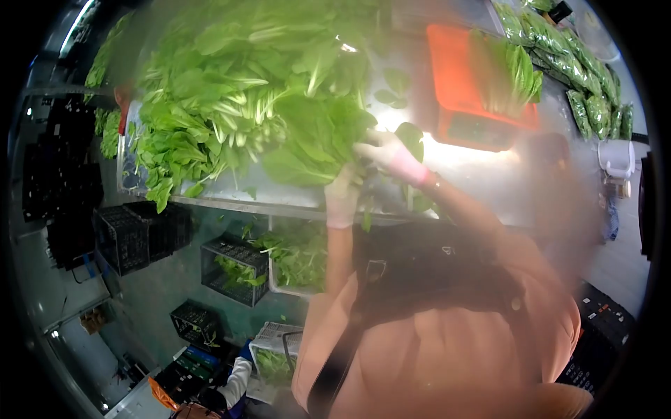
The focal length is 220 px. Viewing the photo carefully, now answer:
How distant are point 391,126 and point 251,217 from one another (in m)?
1.17

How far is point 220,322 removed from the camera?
146.9 centimetres

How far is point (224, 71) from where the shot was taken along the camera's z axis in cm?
36.3

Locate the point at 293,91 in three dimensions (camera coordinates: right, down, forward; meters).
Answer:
(-0.074, -0.259, 0.433)

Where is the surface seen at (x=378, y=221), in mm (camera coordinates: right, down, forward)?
(119, 35, 491)

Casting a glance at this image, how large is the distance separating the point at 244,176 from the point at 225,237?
3.316 feet

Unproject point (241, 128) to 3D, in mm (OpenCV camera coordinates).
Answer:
(-198, -179, 446)

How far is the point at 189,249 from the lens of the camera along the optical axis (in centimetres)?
147.4

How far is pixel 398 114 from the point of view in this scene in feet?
1.56

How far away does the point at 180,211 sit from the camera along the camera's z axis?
1.35 metres

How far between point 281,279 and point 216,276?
567 mm

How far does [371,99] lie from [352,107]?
20.3 cm

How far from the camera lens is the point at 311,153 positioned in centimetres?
34.3

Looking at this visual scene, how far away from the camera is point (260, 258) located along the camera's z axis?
1.28 metres

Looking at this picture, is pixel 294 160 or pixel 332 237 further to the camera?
pixel 332 237

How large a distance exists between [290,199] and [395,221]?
0.26m

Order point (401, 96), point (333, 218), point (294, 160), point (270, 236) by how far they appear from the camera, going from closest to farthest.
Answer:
point (294, 160) → point (333, 218) → point (401, 96) → point (270, 236)

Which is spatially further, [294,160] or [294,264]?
[294,264]

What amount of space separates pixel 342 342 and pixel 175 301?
1840 millimetres

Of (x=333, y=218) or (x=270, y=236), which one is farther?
(x=270, y=236)

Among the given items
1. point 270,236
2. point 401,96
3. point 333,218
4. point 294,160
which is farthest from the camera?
point 270,236

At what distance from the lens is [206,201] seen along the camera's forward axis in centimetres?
56.2

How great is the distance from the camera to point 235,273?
4.509ft
